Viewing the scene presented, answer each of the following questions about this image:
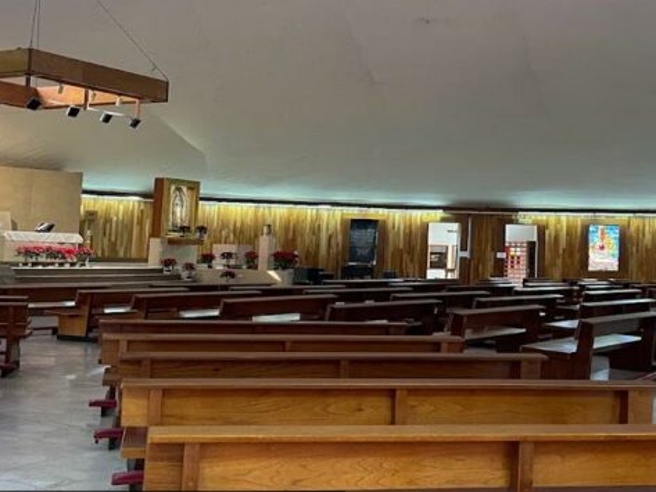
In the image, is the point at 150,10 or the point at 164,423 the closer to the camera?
the point at 164,423

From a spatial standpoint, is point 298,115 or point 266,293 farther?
point 298,115

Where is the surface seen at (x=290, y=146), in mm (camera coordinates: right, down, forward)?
(-584, -1613, 12914)

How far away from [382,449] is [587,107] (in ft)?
29.3

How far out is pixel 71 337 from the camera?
847 cm

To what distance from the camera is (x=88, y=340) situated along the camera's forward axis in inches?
327

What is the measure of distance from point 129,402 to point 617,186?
45.0ft

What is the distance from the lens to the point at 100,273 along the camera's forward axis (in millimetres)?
12300

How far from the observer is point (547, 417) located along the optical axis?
2.65 metres

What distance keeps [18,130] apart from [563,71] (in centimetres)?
859

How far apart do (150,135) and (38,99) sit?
5.78 m

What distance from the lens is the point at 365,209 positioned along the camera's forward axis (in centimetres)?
2011

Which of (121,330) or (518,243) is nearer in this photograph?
(121,330)

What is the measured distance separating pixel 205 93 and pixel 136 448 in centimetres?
890

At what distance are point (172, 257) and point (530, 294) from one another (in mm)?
7507

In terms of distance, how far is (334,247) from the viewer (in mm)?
20030

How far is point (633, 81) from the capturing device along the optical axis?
351 inches

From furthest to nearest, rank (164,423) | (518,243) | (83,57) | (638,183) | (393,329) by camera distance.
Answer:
(518,243) > (638,183) > (83,57) > (393,329) > (164,423)

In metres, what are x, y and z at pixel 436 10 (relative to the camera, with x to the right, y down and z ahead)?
(1.16, -2.52, 8.40)

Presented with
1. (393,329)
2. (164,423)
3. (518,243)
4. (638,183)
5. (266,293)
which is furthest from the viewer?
(518,243)

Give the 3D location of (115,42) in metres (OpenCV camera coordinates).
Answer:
(-2.48, -2.41, 9.54)

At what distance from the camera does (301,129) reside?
12.0m

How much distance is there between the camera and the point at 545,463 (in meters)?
1.91
